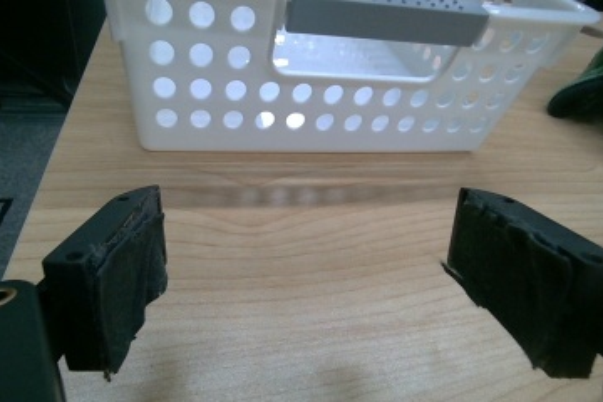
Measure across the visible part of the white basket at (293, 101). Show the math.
Real span ≈ 19.0 cm
Opposite edges: (128, 76), (531, 76)
Span in pixels = 531 − 128 = 403 px
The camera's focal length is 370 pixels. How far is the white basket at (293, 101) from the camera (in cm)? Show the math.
Depth = focal length × real span ÷ span in pixels = 370 × 19.0 ÷ 403 = 17.4 cm
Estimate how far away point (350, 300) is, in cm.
13.7
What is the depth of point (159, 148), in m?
0.178
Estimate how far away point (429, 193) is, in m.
0.187
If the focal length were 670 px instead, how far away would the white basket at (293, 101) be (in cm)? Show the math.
Depth = focal length × real span ÷ span in pixels = 670 × 19.0 ÷ 403 = 31.6 cm
